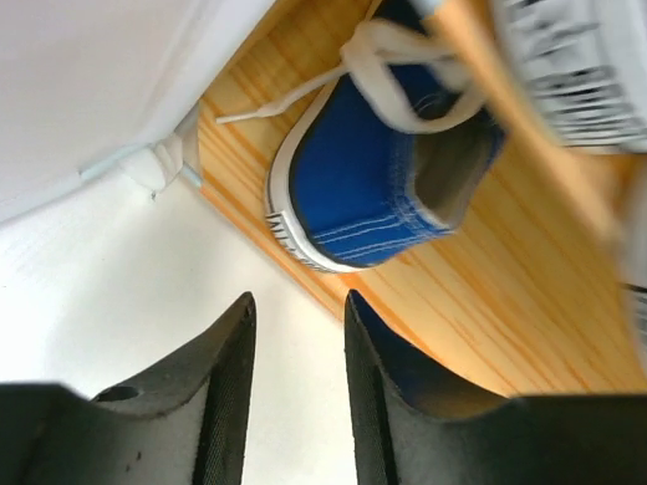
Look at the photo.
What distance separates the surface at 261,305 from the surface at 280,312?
Going straight from the surface at 261,305 to the surface at 280,312 covers 10 mm.

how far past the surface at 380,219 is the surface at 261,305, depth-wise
The surface at 261,305 sits deeper in the scene than the surface at 380,219, by 60 mm.

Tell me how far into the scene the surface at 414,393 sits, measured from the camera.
The range from the camera to the surface at 414,393 is 76 mm.

